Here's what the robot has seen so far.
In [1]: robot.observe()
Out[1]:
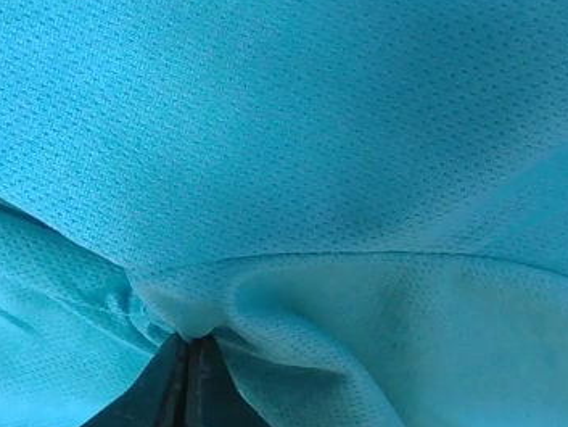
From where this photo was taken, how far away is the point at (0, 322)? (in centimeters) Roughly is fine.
15 cm
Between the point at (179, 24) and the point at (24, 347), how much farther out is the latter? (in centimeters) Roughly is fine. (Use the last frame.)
4 cm
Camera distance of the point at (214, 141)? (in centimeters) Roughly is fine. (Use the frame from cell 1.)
12 cm
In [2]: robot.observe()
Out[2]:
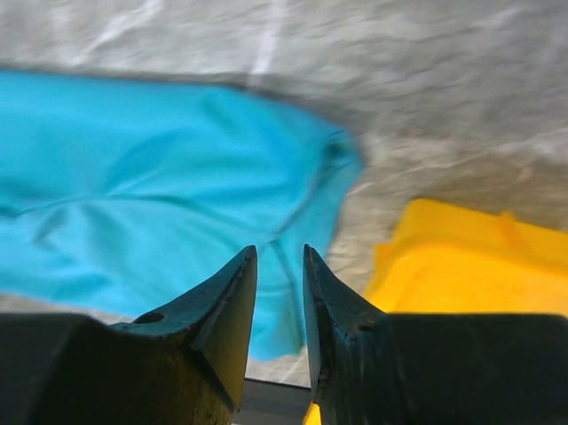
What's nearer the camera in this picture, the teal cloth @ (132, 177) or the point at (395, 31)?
the point at (395, 31)
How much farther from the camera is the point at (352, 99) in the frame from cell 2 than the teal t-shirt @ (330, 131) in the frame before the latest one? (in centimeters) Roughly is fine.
6 cm
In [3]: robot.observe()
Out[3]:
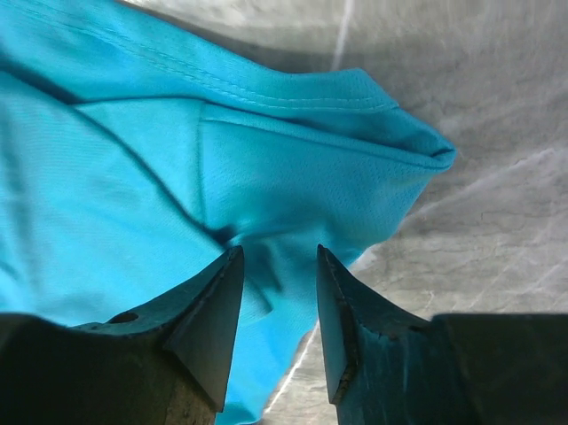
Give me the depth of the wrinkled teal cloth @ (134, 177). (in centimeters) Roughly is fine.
14 cm
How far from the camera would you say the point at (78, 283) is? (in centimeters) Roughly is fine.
19 cm
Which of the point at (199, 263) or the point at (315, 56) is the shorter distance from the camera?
the point at (315, 56)
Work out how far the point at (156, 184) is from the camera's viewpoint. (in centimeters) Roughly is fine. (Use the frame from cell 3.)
14 cm
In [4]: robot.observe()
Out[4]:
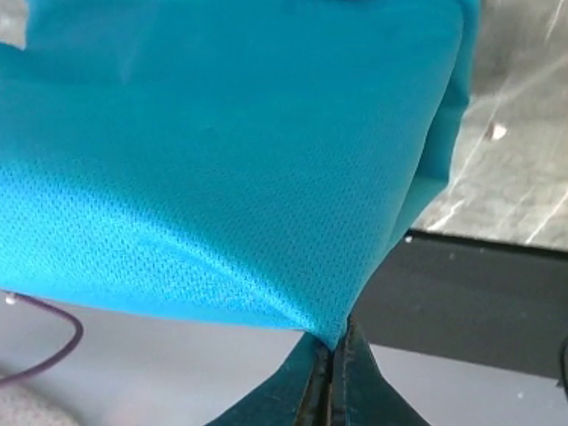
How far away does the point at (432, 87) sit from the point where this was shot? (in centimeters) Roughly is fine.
21 cm
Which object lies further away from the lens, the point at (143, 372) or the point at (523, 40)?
the point at (143, 372)
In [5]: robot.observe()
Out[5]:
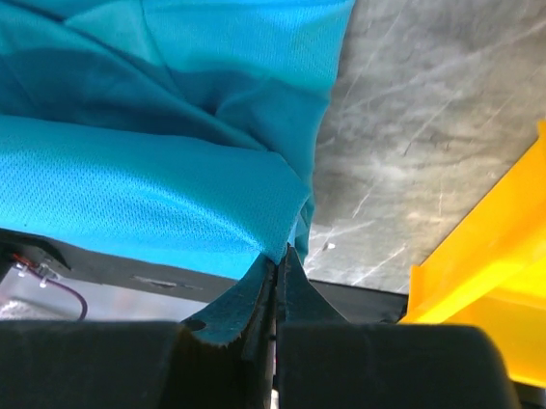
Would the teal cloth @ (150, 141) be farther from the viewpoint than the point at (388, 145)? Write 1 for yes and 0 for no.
0
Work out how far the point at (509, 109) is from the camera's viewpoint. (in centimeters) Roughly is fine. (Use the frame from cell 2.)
17 cm
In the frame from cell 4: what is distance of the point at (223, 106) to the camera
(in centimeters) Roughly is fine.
20 cm
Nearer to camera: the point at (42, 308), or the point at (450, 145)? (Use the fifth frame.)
the point at (450, 145)
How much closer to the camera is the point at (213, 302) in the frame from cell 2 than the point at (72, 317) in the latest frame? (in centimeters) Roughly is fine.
74 cm
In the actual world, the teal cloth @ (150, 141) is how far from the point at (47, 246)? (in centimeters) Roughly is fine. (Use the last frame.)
38 cm
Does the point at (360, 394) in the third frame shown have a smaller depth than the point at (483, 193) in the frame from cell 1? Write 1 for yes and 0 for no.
1
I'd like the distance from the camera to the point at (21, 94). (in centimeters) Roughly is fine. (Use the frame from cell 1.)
11 cm
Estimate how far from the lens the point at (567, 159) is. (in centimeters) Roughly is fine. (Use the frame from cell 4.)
27 cm
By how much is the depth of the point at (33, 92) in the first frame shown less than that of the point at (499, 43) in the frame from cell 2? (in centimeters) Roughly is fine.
4 cm
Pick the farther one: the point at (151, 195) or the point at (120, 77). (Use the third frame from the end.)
the point at (151, 195)
